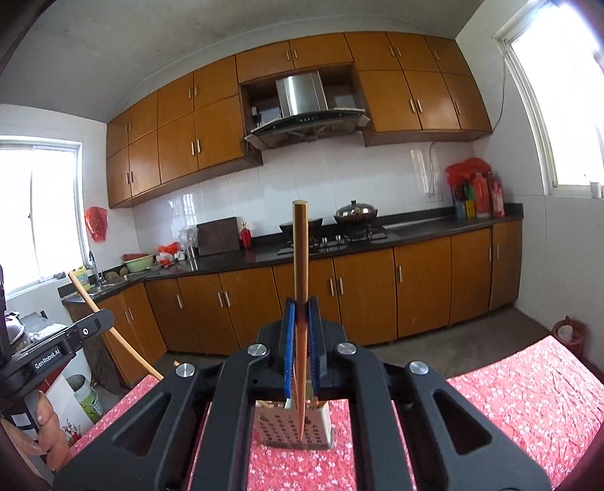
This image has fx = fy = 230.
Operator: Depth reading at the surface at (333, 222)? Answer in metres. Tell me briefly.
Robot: Roughly 1.96 m from the viewpoint.
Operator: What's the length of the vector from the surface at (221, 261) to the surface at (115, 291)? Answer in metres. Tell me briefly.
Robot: Close to 0.90 m.
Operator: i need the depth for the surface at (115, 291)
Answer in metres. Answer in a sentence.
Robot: The surface at (115, 291) sits about 1.30 m away.
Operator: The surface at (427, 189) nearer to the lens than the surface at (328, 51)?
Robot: No
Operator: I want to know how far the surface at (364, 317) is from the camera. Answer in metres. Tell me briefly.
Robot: Close to 1.47 m.
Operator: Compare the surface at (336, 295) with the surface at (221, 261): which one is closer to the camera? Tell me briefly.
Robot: Looks like the surface at (336, 295).
